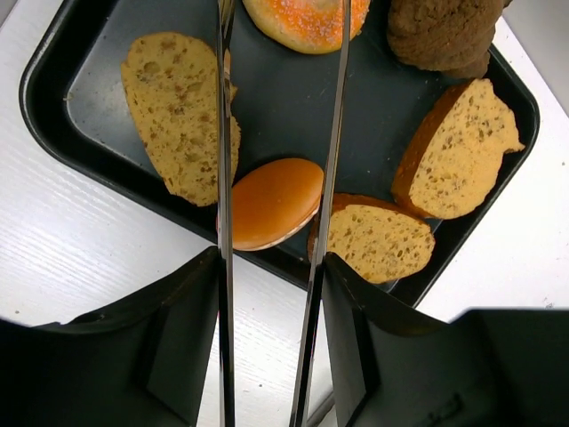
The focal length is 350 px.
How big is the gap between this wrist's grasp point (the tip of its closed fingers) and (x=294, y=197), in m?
0.094

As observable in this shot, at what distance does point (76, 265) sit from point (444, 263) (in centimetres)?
30.6

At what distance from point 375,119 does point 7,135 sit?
0.841ft

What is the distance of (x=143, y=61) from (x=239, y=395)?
0.292 metres

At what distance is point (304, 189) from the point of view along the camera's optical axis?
0.240 m

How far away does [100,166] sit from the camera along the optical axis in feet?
0.723

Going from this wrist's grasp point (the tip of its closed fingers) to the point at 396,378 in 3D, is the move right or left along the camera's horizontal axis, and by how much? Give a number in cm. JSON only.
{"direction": "right", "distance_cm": 2.4}

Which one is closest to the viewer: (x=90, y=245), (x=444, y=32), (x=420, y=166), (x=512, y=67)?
(x=444, y=32)

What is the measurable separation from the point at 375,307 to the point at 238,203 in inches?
6.60

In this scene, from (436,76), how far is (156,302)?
0.947 ft

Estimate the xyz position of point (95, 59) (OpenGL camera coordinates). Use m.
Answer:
(-0.118, 0.099, -0.216)

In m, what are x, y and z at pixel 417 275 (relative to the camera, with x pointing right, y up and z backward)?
(0.126, -0.056, -0.330)

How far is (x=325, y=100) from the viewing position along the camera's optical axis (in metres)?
0.266

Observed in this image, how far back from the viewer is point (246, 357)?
1.043 feet

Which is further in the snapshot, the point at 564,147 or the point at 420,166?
the point at 564,147

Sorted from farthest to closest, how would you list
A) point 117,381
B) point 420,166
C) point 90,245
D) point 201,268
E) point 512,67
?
point 512,67 > point 420,166 > point 90,245 > point 201,268 > point 117,381

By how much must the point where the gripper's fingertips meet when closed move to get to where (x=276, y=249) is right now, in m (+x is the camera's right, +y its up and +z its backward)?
(0.000, -0.010, -0.141)

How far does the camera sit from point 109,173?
22.1 centimetres

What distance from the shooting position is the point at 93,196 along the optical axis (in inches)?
9.40

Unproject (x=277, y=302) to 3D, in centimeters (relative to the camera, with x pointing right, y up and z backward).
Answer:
(-0.6, -7.5, -30.9)

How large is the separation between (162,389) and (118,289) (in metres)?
0.208

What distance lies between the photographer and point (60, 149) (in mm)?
207

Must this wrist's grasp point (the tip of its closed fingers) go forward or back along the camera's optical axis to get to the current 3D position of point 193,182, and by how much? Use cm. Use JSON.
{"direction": "forward", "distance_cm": 7.2}

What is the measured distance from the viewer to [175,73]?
199 mm

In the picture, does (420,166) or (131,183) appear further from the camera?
(420,166)

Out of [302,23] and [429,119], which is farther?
[429,119]

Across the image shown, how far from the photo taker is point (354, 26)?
0.755 ft
